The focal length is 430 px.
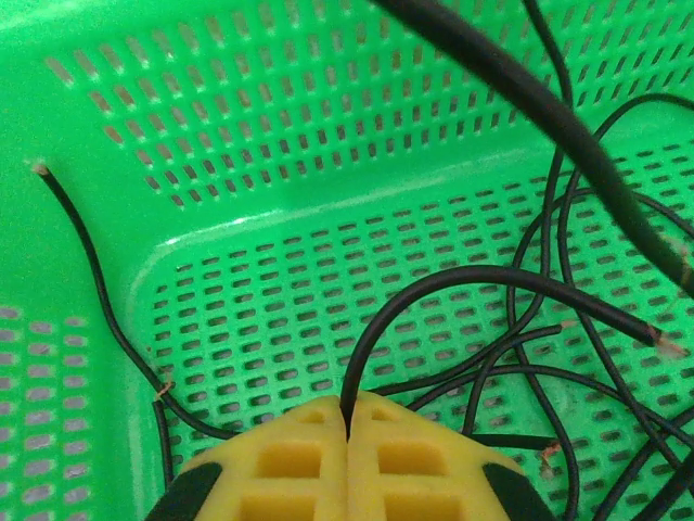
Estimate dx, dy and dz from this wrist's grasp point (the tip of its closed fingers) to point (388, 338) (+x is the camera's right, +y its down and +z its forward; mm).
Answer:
(14, -5, 66)

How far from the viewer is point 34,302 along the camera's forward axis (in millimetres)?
137

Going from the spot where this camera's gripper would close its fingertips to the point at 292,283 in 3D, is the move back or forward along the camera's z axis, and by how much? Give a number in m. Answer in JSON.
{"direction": "forward", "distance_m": 0.075}

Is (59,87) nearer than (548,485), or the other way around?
(59,87)

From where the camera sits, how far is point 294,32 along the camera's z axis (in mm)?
121

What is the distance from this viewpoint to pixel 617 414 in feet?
0.479

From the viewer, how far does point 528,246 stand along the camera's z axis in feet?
0.546

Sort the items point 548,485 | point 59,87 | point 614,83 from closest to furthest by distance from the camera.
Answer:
1. point 59,87
2. point 548,485
3. point 614,83

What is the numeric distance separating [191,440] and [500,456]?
124 mm

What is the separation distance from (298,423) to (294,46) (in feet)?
0.343

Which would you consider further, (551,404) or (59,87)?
(551,404)

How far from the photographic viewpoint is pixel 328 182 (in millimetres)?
175

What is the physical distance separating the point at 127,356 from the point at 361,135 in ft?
0.408

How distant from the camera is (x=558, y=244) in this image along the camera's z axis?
0.515 ft

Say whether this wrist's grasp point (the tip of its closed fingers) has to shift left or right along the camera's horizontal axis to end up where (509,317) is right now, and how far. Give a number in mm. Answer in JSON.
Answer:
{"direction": "right", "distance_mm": 58}

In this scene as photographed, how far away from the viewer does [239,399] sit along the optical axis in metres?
0.156

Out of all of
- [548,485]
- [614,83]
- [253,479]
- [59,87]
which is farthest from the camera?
[614,83]

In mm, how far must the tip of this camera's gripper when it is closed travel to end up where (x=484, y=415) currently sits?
74

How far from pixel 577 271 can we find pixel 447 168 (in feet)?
0.214

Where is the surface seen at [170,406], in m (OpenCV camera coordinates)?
(-0.066, 0.055, 0.154)

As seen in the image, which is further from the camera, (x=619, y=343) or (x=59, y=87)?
(x=619, y=343)

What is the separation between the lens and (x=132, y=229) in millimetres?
164

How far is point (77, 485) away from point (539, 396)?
15.5 centimetres

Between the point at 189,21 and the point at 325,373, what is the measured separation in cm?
12.0

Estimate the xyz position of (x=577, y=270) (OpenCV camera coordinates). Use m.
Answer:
(0.088, 0.005, 0.164)

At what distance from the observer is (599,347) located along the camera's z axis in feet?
0.475

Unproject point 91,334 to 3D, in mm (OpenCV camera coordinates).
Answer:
(-96, 29, 156)
